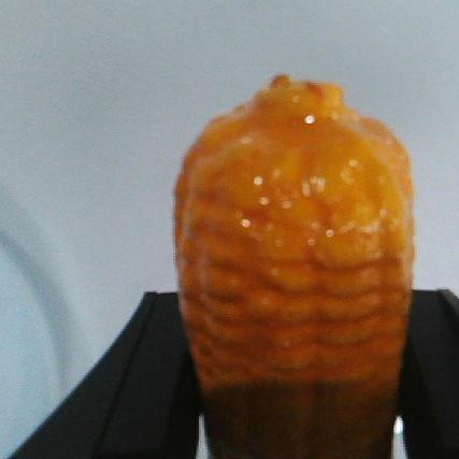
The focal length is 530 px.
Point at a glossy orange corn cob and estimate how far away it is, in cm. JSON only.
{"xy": [296, 223], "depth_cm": 8.0}
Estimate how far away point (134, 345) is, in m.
0.093
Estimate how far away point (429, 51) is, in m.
0.213
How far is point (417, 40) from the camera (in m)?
0.212
